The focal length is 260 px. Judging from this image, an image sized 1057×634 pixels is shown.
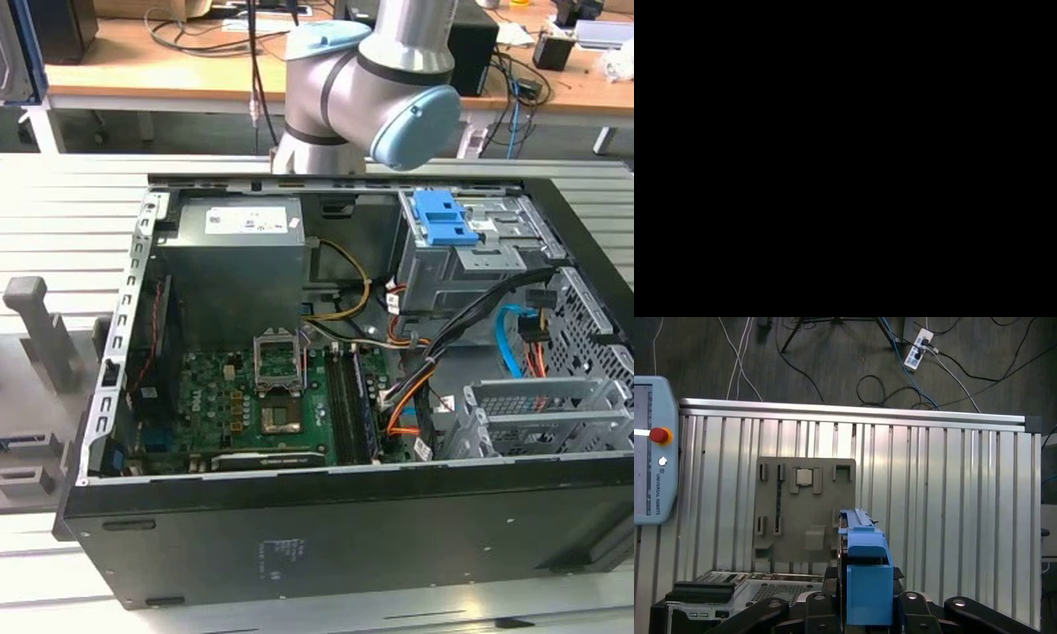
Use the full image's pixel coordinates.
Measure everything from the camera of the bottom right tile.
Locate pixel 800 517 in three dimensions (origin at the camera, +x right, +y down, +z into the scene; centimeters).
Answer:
(-8.9, 8.0, 54.3)

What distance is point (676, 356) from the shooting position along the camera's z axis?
1.411m

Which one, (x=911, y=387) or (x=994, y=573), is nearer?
(x=994, y=573)

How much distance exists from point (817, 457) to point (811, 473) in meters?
0.042

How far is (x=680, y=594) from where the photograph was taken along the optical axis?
38.9cm

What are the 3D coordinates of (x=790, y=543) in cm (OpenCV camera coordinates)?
(-11.0, 13.4, 53.9)

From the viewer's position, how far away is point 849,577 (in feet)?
0.385

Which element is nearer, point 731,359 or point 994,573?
point 994,573

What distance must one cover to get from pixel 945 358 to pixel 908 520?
1.246 m

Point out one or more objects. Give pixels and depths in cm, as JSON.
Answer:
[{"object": "disk", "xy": [864, 580], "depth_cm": 11.8}, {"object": "small silver chip", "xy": [805, 476], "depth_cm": 54.0}, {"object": "teach pendant", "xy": [650, 449], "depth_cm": 51.4}, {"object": "grey fixture plate", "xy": [805, 515], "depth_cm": 54.3}]

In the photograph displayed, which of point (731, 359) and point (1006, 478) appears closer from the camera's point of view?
point (1006, 478)

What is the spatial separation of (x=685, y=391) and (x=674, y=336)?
0.312m

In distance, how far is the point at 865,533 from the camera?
132 millimetres

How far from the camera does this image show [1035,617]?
22.00 inches

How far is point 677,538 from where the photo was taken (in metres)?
0.544

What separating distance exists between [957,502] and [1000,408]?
1.171 meters

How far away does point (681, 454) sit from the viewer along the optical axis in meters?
0.549

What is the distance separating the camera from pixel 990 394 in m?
1.451
